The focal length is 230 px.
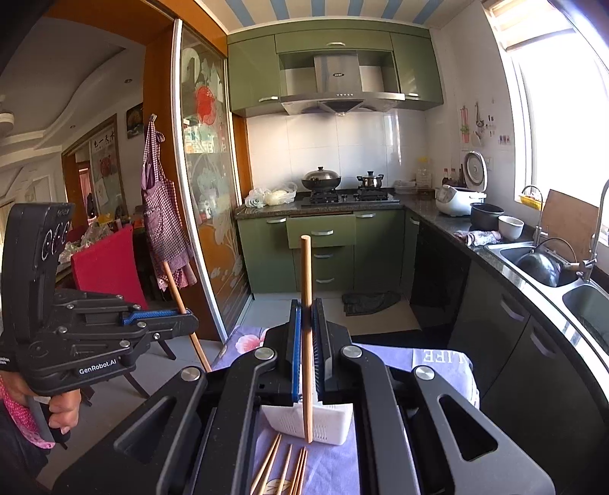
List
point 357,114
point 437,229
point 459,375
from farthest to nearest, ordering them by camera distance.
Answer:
point 357,114 > point 437,229 > point 459,375

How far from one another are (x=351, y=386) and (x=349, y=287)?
6.225 feet

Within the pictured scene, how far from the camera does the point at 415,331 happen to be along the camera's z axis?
145.0cm

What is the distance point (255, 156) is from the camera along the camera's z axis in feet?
6.79

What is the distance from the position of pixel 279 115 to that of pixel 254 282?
1.54m

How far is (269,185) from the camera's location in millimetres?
2163

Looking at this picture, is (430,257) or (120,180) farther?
(120,180)

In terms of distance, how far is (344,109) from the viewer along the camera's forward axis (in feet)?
5.41

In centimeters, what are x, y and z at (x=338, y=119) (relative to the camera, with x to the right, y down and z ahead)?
(32.2, -120.6, 189.5)

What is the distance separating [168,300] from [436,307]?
2.39 m

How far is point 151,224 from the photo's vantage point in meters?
1.07

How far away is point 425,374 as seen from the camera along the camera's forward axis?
0.07 m

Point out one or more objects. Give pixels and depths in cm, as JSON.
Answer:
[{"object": "lighter chopstick", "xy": [306, 305], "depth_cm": 12.0}, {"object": "white utensil holder", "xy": [324, 423], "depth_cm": 26.4}]

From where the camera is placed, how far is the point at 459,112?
4.263 feet

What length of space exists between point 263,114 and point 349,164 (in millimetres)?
929

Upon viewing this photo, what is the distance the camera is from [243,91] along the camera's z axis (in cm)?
151.0

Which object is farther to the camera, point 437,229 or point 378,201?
point 378,201

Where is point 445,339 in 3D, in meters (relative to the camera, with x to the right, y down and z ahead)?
(0.755, 0.464, 1.010)
